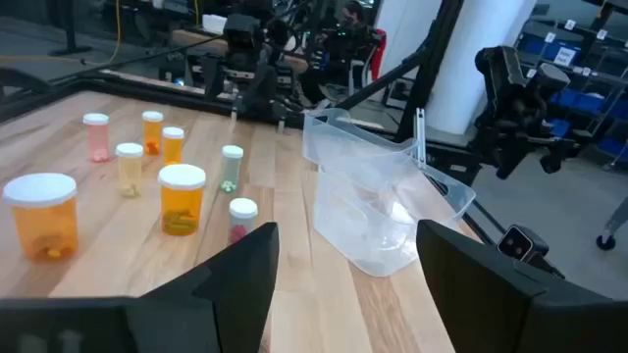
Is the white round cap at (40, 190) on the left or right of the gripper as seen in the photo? left
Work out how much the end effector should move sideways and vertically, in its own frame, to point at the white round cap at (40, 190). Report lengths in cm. 22.9 to the left / 3.8 down
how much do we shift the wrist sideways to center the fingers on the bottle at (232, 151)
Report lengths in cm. 12.2 to the left
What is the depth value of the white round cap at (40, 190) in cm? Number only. 24.8
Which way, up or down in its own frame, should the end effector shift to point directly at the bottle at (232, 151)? down
